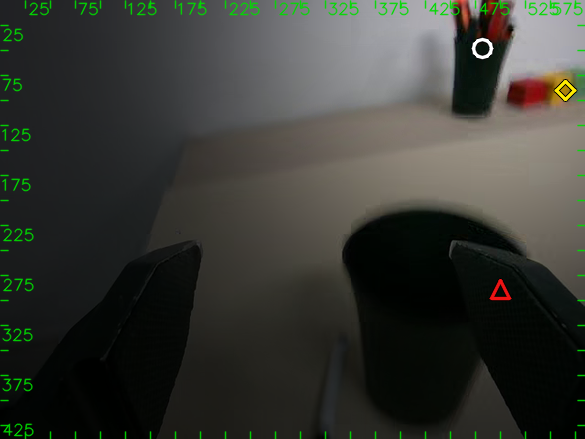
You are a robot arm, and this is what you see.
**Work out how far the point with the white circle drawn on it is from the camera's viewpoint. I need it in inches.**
20.0 inches

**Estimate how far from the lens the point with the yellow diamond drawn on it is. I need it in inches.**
22.5 inches

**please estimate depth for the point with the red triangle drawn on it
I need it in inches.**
3.1 inches

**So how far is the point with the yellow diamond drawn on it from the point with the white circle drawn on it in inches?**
7.3 inches

